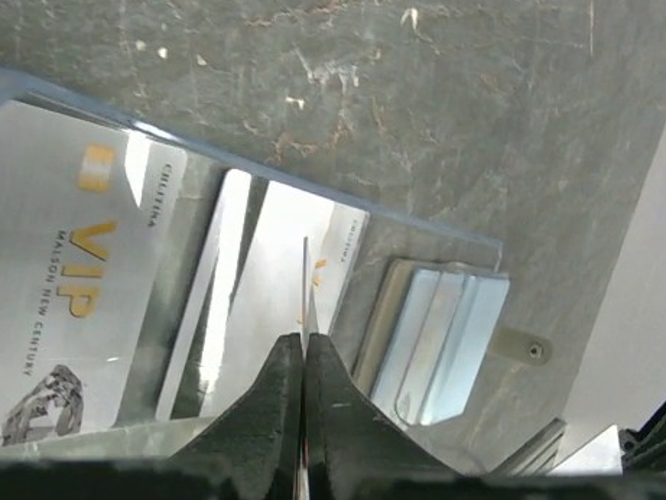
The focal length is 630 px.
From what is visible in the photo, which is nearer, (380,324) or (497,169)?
(380,324)

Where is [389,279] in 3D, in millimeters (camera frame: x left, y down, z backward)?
(-27, 15, -302)

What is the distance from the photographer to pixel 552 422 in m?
0.758

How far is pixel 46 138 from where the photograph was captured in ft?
0.478

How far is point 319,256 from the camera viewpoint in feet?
0.799

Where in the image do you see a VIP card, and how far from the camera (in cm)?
(54, 305), 15.7 cm

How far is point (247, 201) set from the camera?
20.4 centimetres

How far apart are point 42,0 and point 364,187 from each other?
0.152 metres

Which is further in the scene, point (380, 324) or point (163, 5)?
point (380, 324)

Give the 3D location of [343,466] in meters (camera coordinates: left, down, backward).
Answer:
(-0.001, 0.026, -0.075)

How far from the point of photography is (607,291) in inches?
30.52

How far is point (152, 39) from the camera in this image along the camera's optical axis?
0.534 feet

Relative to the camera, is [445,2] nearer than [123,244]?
No

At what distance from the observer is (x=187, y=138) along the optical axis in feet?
0.597

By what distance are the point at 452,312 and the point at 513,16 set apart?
0.522ft

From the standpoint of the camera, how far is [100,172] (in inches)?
6.21

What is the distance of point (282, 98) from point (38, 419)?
12.3 cm
